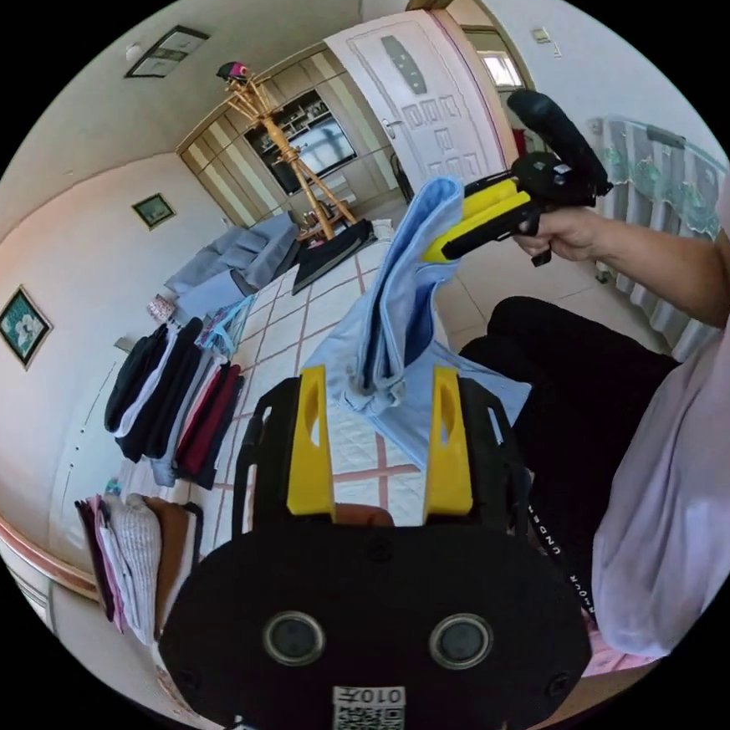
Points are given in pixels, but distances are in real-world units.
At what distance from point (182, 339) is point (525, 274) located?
75.27 inches

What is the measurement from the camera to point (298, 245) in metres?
3.662

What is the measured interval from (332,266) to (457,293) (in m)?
0.975

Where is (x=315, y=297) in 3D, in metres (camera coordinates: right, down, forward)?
(-0.189, -0.259, 0.865)

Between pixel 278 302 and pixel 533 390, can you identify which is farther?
pixel 278 302

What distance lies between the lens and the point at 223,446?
622 millimetres

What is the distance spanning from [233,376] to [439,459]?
79.9 centimetres

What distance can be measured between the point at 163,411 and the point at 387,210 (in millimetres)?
4011

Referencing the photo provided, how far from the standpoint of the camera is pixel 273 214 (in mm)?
3815

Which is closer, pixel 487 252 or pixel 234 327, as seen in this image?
pixel 234 327

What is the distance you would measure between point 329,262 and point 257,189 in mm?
4218

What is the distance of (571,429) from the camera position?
0.285 metres

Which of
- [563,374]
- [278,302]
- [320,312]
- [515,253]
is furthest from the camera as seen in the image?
[515,253]

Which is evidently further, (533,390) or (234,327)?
(234,327)

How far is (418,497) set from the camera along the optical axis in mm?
302

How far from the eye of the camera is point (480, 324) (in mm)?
1274

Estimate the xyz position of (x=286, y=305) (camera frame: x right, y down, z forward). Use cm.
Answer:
(-34.4, -26.1, 97.6)

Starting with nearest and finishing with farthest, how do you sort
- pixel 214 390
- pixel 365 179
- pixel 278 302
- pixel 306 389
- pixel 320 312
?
pixel 306 389 → pixel 214 390 → pixel 320 312 → pixel 278 302 → pixel 365 179

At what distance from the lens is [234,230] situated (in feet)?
11.260

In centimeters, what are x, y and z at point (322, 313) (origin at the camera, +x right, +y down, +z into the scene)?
(-14.3, -17.4, 76.6)

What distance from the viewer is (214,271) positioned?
274.1cm

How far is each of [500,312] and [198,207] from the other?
4944 millimetres

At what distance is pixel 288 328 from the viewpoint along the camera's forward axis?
0.831 m
